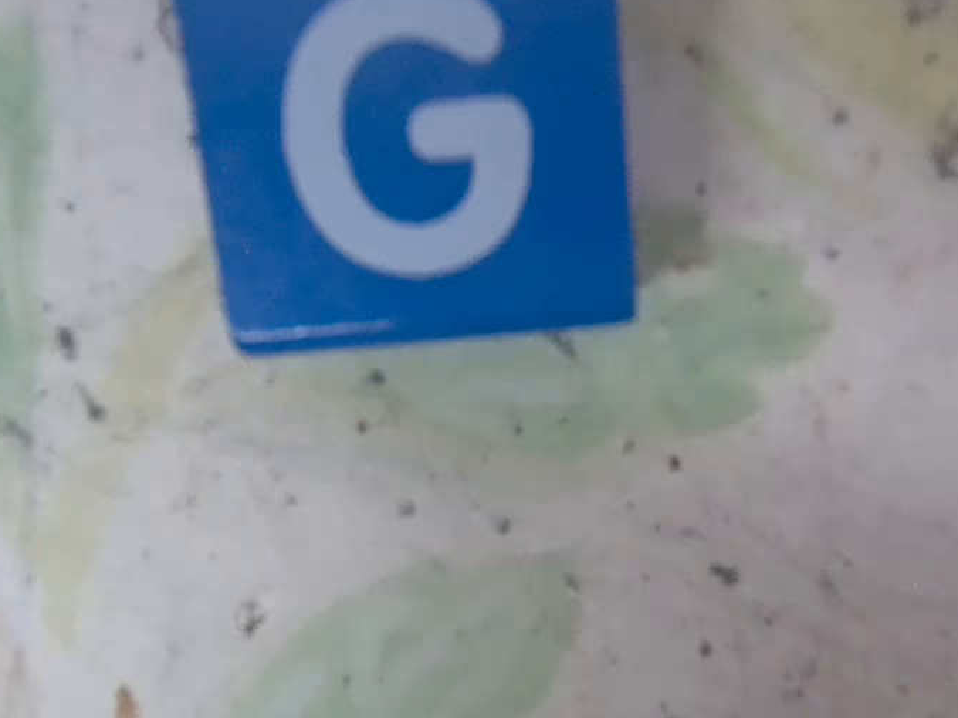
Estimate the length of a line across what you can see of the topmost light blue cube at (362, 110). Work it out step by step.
Real size: about 2.9 cm
Edge pixels: (197, 128), (619, 84)
Size in the image = sqrt((619 - 197)^2 + (128 - 84)^2) = 424 px
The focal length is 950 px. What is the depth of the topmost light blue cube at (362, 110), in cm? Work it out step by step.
Depth = focal length * real size / size in the image = 950 * 2.9 / 424 = 6.5 cm
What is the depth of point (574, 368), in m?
0.084
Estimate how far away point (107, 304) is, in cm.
8.4
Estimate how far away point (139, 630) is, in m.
0.092
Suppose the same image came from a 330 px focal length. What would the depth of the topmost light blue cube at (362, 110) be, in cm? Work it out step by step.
Depth = focal length * real size / size in the image = 330 * 2.9 / 424 = 2.3 cm
